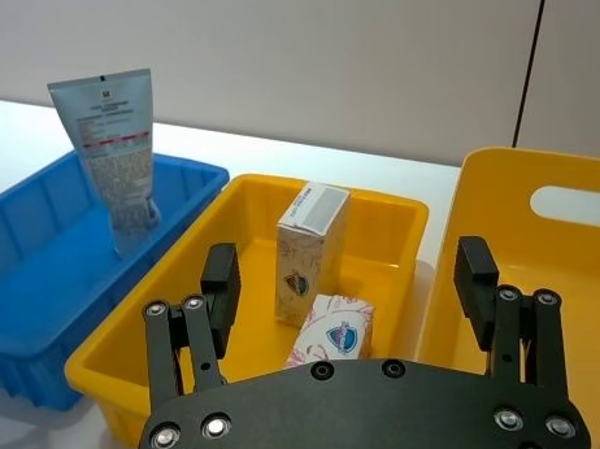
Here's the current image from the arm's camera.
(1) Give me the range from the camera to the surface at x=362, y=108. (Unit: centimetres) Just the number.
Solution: 59.0
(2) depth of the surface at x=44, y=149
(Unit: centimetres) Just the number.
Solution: 67.2
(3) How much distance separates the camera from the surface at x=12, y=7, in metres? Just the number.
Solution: 0.695
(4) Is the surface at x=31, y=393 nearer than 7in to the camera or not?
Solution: No
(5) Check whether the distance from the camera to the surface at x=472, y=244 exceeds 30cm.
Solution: No
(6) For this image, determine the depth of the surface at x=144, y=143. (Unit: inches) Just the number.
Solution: 16.5
